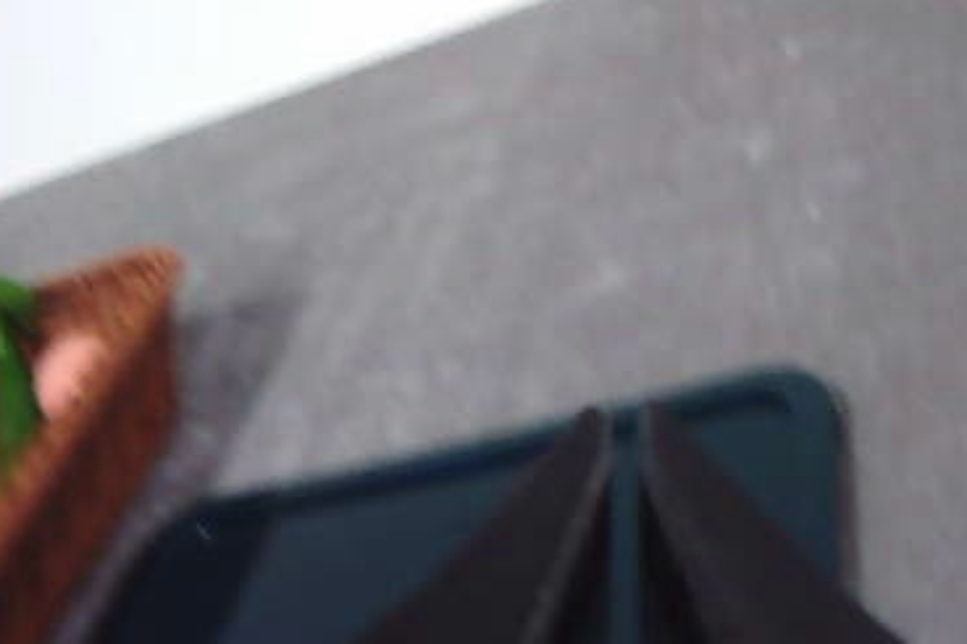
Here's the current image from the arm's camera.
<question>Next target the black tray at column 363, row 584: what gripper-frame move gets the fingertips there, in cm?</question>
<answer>left: 8.0 cm, down: 18.9 cm, forward: 19.6 cm</answer>
